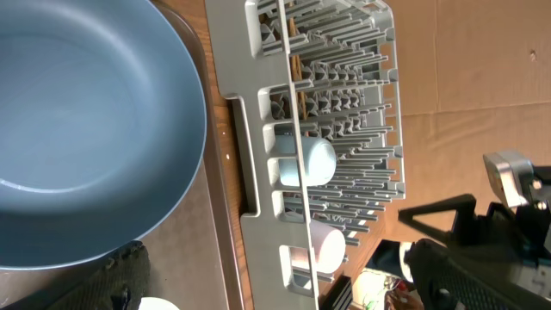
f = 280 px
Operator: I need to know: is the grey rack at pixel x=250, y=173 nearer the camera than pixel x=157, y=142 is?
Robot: no
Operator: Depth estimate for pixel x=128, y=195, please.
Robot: 0.235 metres
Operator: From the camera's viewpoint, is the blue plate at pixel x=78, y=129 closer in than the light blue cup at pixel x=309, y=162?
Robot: yes
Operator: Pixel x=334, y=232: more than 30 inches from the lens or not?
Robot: no
